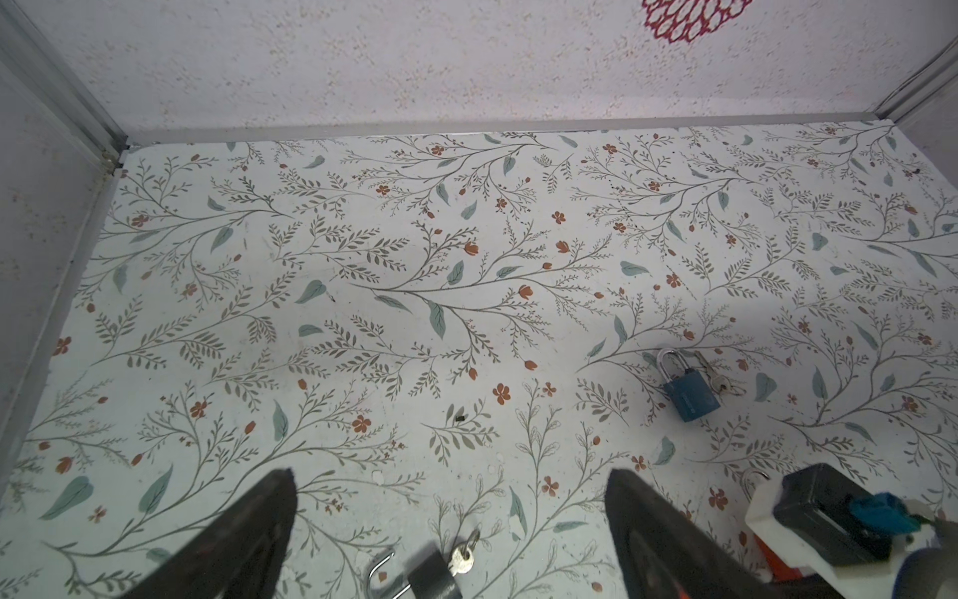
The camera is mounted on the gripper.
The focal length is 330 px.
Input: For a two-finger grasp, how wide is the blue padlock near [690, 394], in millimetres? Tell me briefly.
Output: The blue padlock near [690, 394]: about 39 mm.
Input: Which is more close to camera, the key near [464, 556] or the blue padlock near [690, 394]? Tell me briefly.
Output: Going with the key.
